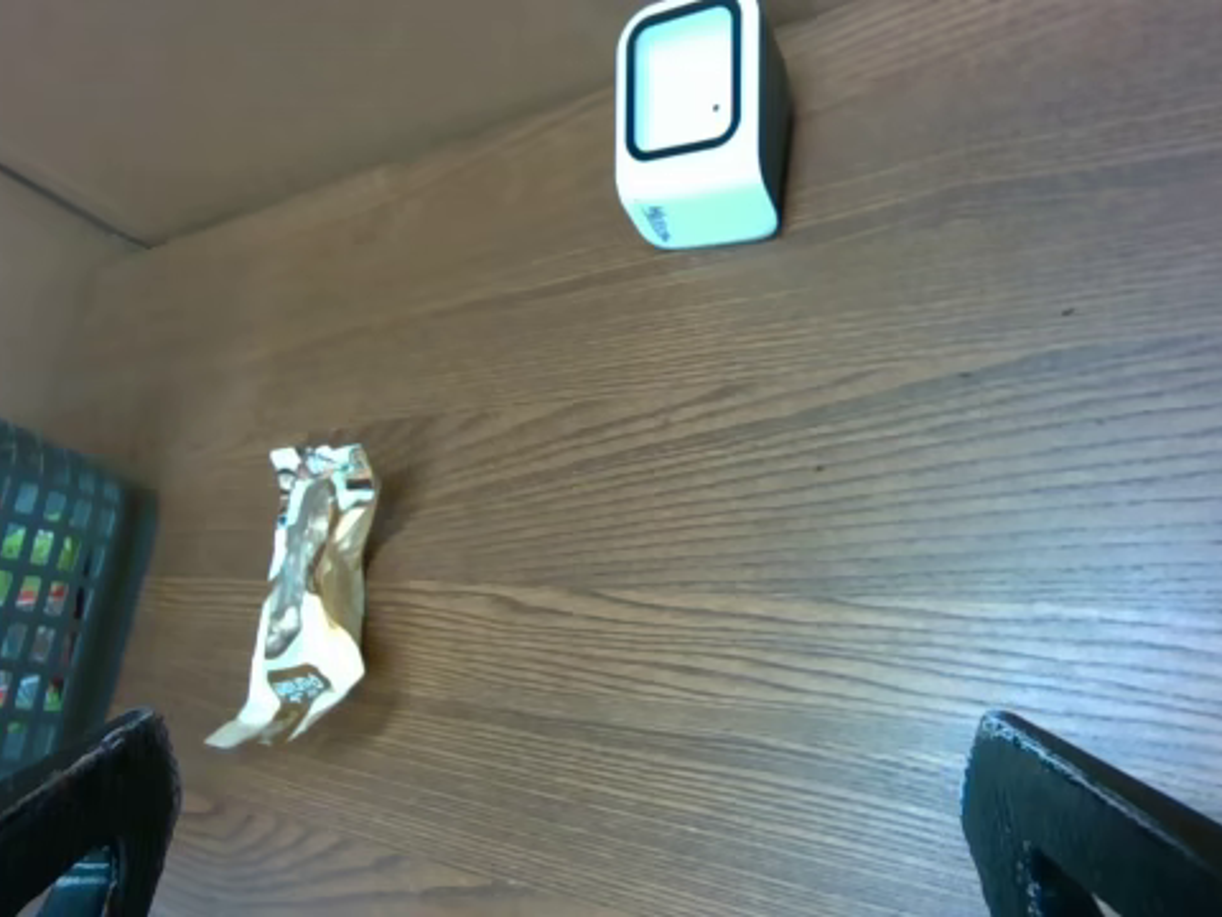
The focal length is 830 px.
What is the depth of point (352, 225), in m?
0.736
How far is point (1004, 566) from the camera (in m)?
0.368
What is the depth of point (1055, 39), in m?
0.435
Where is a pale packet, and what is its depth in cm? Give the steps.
Position in the image: (304, 661)
Opposite edges: (278, 736), (342, 448)
Apparent size = √((342 - 278)² + (736 - 448)²) = 295 px
Real size ≈ 19.9 cm
Depth = focal length · real size / apparent size = 830 · 19.9 / 295 = 56.0 cm
